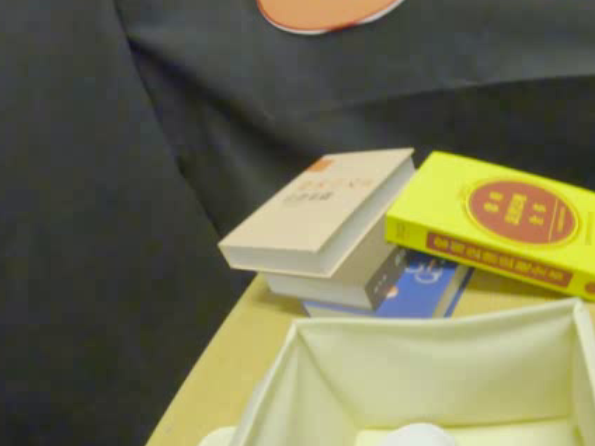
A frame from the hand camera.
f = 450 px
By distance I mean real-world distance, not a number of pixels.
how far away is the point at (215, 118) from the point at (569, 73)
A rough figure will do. 0.65 meters.
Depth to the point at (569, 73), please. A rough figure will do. 0.59 meters.
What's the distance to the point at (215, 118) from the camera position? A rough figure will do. 0.89 meters.
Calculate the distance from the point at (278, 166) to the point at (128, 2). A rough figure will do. 0.55 meters.
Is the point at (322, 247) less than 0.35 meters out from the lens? No.
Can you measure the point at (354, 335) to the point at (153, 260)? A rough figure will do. 0.68 meters.
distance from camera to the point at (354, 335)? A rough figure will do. 0.30 meters.
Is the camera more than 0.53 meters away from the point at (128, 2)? Yes.
